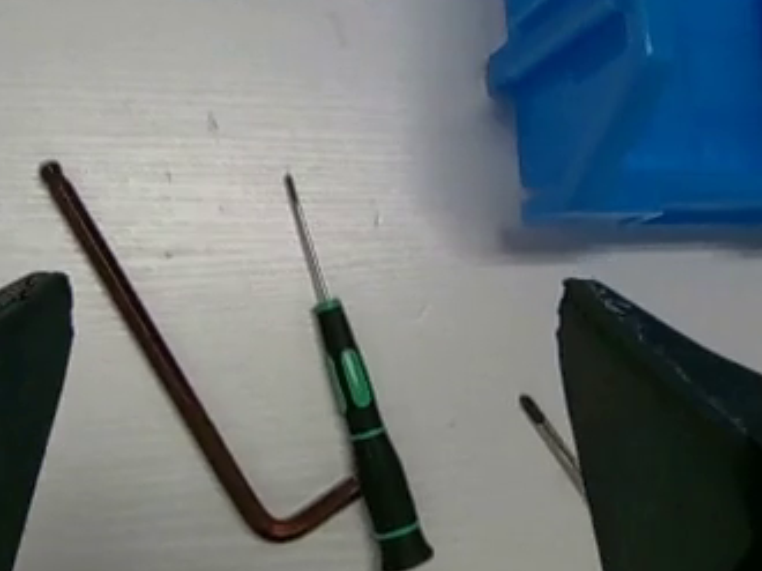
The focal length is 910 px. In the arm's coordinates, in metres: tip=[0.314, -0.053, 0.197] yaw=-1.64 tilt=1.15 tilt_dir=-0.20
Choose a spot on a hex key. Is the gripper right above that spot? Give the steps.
Hex key: pixel (310, 516)
Spot straight below the gripper: (180, 362)
Gap right in the image: about 0.049 m
Gap up in the image: about -0.054 m
Image right, in the arm's axes = (cos(yaw), sin(yaw)) = (cos(-1.64), sin(-1.64)) = (-0.069, -0.998)
Image up, in the arm's axes = (-sin(yaw), cos(yaw)) = (0.998, -0.069)
Move = gap right * image right + gap up * image up = 0.049 * (-0.069, -0.998) + (-0.054) * (0.998, -0.069) = (-0.057, -0.045) m
New position = tip + move = (0.314, -0.053) + (-0.057, -0.045) = (0.257, -0.098) m
Distance to move = sqrt((-0.057)^2 + (-0.045)^2) = 0.073 m
Lined up (within 0.02 m)? 0.073 >= 0.02, so no
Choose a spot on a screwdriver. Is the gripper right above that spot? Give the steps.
Screwdriver: pixel (402, 546)
Spot straight below the gripper: (180, 362)
Gap right in the image: about 0.079 m
Gap up in the image: about -0.063 m
Image right, in the arm's axes = (cos(yaw), sin(yaw)) = (cos(-1.64), sin(-1.64)) = (-0.069, -0.998)
Image up, in the arm's axes = (-sin(yaw), cos(yaw)) = (0.998, -0.069)
Move = gap right * image right + gap up * image up = 0.079 * (-0.069, -0.998) + (-0.063) * (0.998, -0.069) = (-0.068, -0.074) m
New position = tip + move = (0.314, -0.053) + (-0.068, -0.074) = (0.246, -0.127) m
Distance to move = sqrt((-0.068)^2 + (-0.074)^2) = 0.100 m
Lined up (within 0.02 m)? 0.100 >= 0.02, so no
